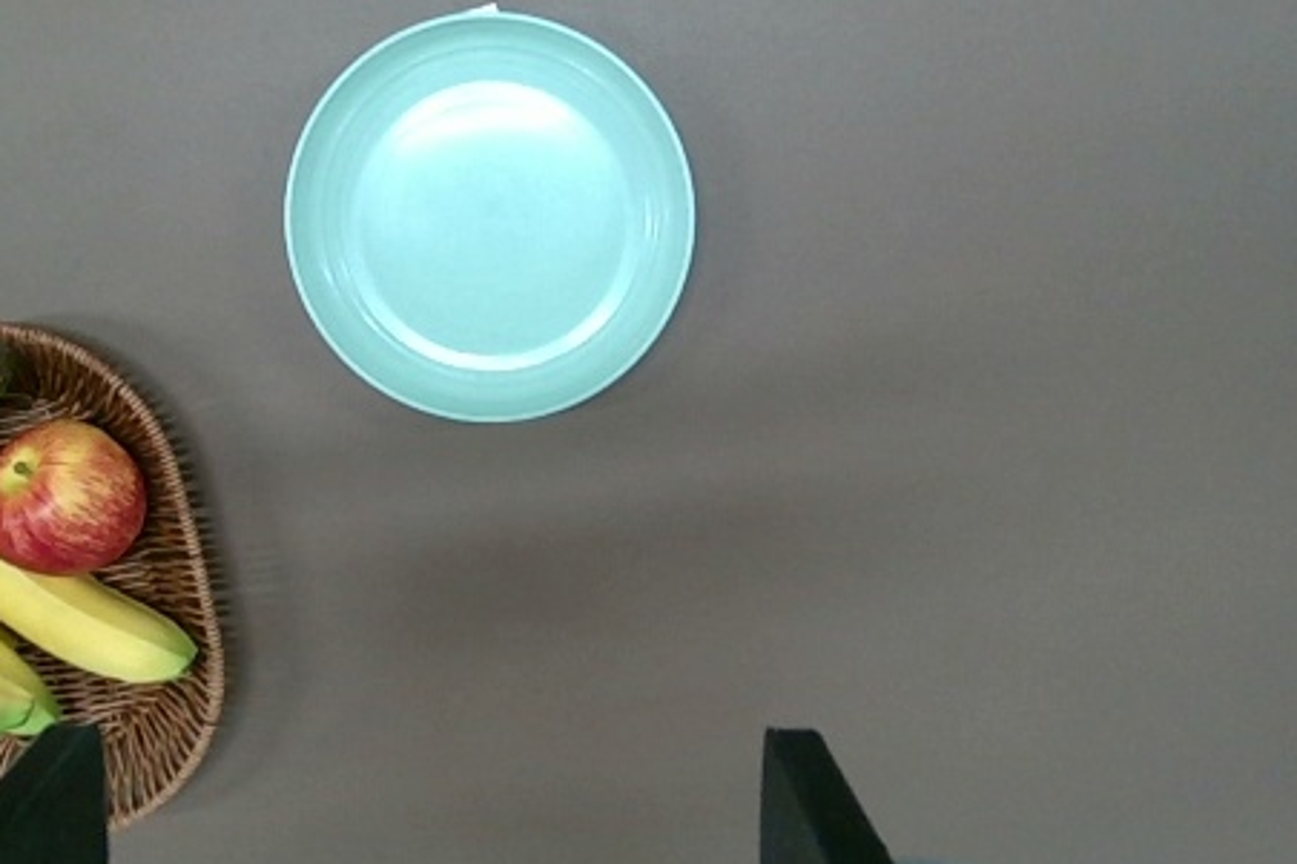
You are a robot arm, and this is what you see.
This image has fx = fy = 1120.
Swinging the camera left or right would put the red-yellow apple closer to the centre of view. Which is it? Answer: Left.
To get the red-yellow apple out of the picture by the shortest sideways route, do I slide it right or left? Answer: Left.
Would you advise leaving a smaller empty area for the red-yellow apple than for the plate at pixel (489, 210) on a desk? Answer: Yes.
